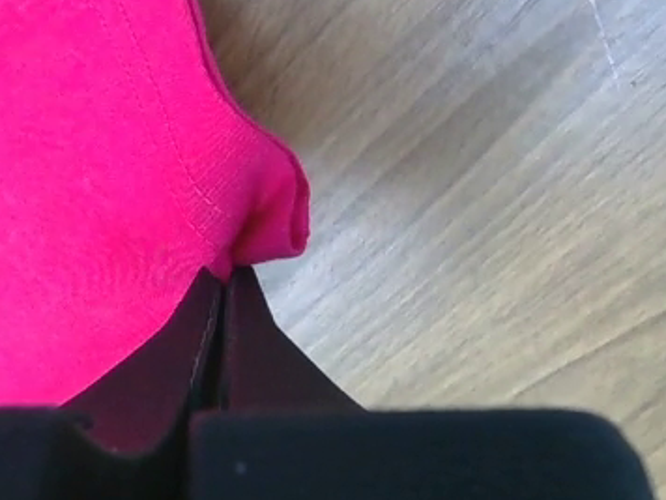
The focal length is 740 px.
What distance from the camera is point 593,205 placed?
183mm

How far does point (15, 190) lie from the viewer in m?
0.189

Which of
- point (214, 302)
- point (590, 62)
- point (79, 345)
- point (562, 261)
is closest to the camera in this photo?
point (214, 302)

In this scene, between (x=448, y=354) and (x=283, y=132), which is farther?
(x=448, y=354)

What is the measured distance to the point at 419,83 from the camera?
172mm

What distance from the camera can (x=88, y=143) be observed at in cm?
18.1

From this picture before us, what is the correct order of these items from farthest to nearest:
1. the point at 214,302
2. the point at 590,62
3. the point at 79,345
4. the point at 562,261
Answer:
the point at 79,345 → the point at 562,261 → the point at 590,62 → the point at 214,302

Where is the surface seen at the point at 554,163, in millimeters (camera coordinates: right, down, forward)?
(52, -21, 179)

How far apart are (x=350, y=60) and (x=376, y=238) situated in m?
0.046

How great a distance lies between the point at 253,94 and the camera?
6.87 inches

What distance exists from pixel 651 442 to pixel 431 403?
6.0 cm

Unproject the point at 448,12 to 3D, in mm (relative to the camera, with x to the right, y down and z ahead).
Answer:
(25, -53, 164)

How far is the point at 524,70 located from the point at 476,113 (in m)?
0.014

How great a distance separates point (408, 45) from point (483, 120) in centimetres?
2.5

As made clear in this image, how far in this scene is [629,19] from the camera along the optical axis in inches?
6.41

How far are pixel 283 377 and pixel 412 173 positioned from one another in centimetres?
10.0

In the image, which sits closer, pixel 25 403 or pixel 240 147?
pixel 240 147

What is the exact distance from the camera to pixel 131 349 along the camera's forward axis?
210 millimetres

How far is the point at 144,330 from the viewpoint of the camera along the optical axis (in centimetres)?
20.6

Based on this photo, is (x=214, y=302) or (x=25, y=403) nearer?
(x=214, y=302)

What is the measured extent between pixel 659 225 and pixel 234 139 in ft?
0.339

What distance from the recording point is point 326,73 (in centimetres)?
17.2

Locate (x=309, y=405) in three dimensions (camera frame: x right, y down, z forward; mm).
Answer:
(-3, 17, 82)
